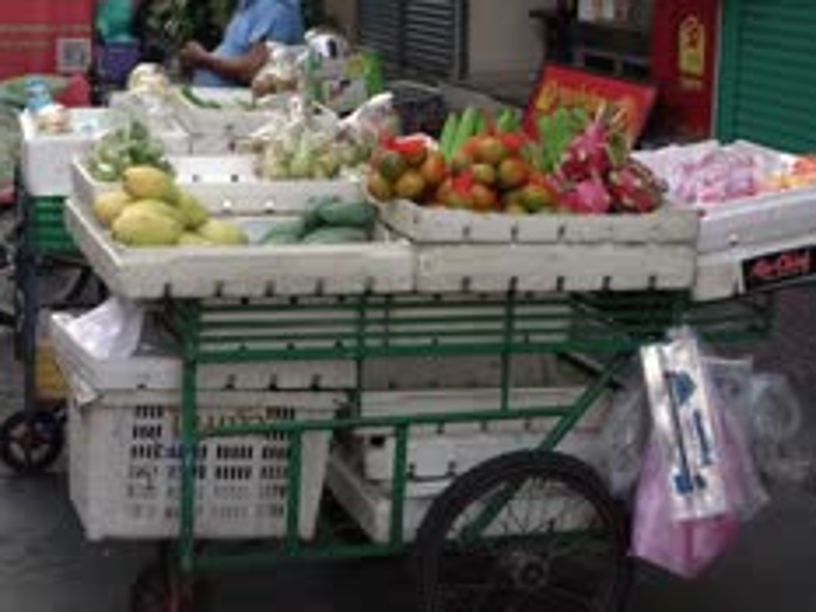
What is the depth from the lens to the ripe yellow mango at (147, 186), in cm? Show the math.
Edges: (121, 183), (178, 188)
True size across the line of sight ≈ 14.9 cm
Apparent size = √((178 - 121)² + (188 - 183)²) = 57 px
Focal length ≈ 1690 px
Distance from the camera = focal length × true size / apparent size = 1690 × 14.9 / 57 = 441.8 cm
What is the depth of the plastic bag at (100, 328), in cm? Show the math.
Edges: (65, 325), (143, 325)
True size across the line of sight ≈ 20.1 cm
Apparent size = 143 - 65 = 78 px
Distance from the camera = focal length × true size / apparent size = 1690 × 20.1 / 78 = 435.5 cm
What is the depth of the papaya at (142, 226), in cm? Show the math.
Edges: (109, 227), (182, 225)
True size across the line of sight ≈ 18.1 cm
Apparent size = √((182 - 109)² + (227 - 225)²) = 73 px
Distance from the camera = focal length × true size / apparent size = 1690 × 18.1 / 73 = 419.0 cm
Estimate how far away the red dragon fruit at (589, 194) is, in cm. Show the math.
Edges: (560, 196), (612, 197)
True size across the line of sight ≈ 13.2 cm
Apparent size = √((612 - 560)² + (197 - 196)²) = 52 px
Distance from the camera = focal length × true size / apparent size = 1690 × 13.2 / 52 = 429.0 cm
